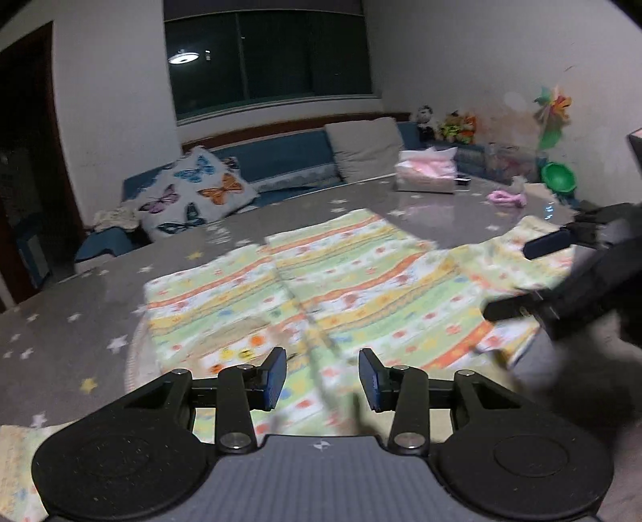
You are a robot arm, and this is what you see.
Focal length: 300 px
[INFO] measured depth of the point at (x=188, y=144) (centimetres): 182
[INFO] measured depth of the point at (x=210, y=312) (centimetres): 30
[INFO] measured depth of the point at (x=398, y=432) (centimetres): 6
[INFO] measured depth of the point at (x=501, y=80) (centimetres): 151
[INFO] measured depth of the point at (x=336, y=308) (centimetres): 28
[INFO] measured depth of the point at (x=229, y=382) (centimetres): 9
